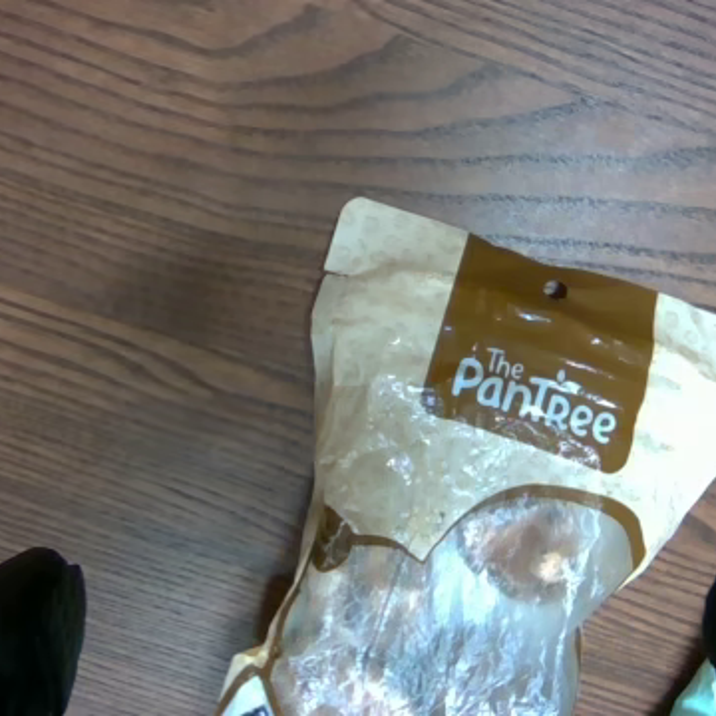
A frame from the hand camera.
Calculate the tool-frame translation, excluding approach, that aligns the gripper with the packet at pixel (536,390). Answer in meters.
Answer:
0.049m right and 0.027m down
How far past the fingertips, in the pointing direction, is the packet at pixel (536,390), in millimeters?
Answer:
110mm
